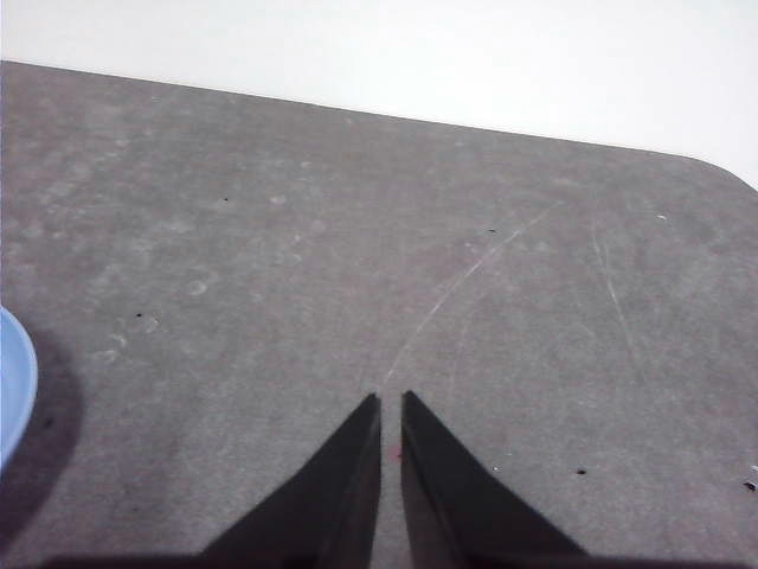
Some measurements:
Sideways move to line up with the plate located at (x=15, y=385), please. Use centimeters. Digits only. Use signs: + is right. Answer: -16
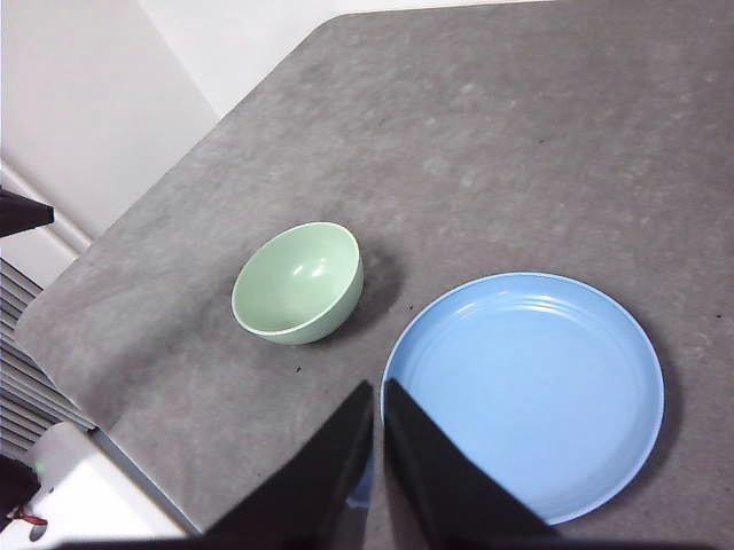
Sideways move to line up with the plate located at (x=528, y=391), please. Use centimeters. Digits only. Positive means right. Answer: 11
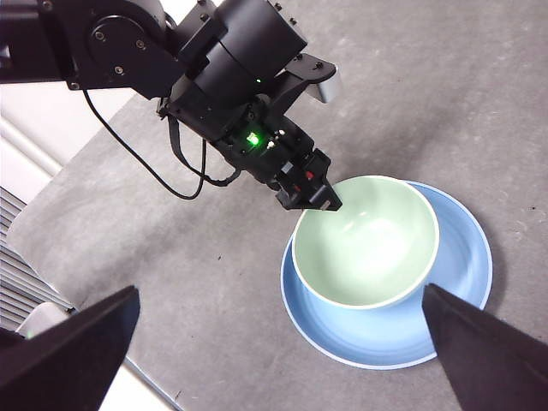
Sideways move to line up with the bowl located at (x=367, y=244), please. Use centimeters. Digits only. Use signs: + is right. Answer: 9
